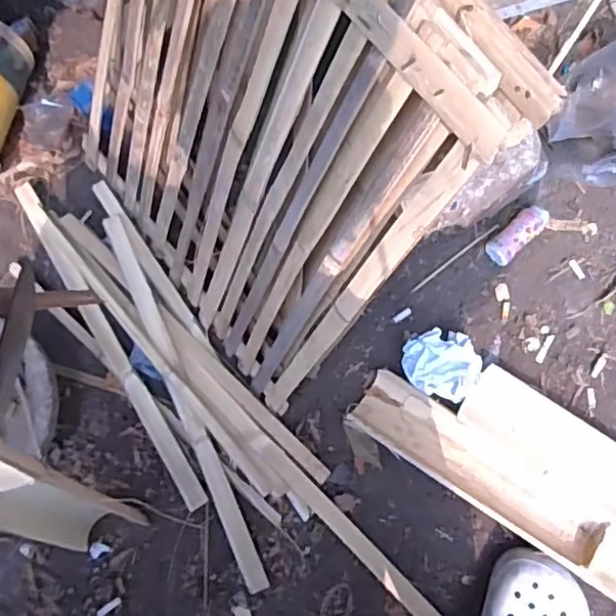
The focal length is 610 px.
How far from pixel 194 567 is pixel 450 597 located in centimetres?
29.8

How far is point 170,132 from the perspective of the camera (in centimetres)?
72.3

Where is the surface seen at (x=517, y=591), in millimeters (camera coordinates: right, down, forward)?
(223, 298, 632)

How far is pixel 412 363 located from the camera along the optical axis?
0.713 m

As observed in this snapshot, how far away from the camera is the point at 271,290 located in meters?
0.669

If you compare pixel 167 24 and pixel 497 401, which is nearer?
pixel 167 24

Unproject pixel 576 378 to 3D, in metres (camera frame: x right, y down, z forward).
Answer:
(0.331, 0.086, 0.711)

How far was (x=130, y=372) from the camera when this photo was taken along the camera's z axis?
80.8 cm

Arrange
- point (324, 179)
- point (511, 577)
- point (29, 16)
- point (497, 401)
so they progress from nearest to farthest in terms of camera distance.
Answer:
point (324, 179) < point (511, 577) < point (497, 401) < point (29, 16)

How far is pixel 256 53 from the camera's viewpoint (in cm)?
55.1

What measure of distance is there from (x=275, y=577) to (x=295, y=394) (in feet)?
0.683

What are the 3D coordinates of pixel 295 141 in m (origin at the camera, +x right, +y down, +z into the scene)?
(-0.008, -0.150, 0.550)

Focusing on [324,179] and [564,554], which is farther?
[564,554]

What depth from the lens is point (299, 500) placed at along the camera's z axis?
2.455 feet

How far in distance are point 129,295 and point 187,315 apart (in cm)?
8.3

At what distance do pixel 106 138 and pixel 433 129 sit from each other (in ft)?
1.820

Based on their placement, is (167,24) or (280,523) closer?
(167,24)

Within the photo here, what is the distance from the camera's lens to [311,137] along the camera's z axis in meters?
0.532

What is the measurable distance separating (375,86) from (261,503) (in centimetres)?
51.0

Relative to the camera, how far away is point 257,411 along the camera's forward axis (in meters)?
0.767

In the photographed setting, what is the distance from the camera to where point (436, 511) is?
715 mm

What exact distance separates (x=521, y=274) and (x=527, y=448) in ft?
0.708

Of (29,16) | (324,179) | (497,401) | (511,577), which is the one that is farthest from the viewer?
(29,16)
